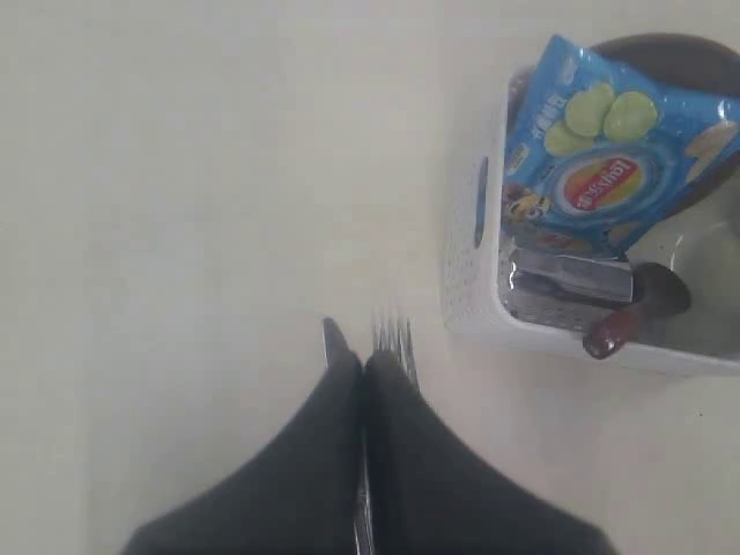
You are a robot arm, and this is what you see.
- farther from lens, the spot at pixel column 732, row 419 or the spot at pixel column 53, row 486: The spot at pixel column 732, row 419
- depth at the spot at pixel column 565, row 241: 34.6 centimetres
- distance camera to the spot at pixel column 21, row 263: 30.9 centimetres
